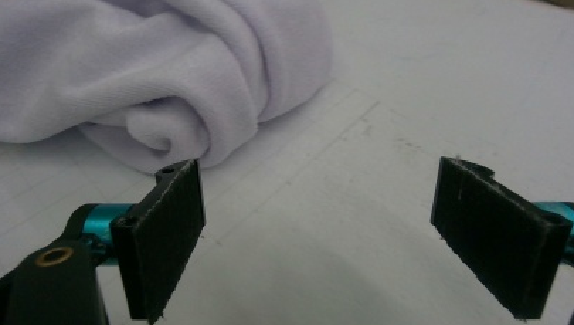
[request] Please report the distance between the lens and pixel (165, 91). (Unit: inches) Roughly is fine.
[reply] About 5 inches
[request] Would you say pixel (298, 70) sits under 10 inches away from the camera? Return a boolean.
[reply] True
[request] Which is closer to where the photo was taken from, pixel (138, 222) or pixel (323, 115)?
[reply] Pixel (138, 222)
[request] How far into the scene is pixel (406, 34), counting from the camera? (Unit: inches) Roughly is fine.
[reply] About 11 inches
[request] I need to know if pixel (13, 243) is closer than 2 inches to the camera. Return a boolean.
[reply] False
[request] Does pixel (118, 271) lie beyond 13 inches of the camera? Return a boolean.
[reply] False
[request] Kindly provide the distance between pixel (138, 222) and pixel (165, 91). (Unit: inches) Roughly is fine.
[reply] About 3 inches
